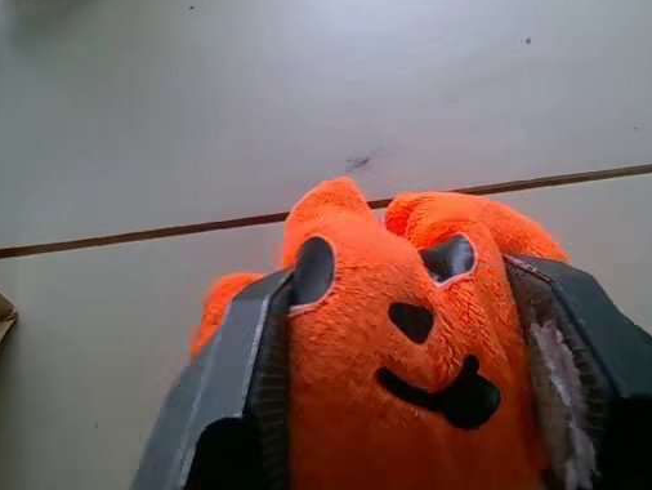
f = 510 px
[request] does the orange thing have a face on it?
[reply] Yes, it has eyes, a nose and a mouth.
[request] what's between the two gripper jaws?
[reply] an orange plush toy
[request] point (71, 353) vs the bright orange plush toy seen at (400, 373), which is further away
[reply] Point (71, 353)
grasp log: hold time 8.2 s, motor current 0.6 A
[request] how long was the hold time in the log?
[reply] The hold time was 8.2 s.
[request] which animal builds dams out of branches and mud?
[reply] a beaver
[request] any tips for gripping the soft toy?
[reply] squeeze gently, lift slowly
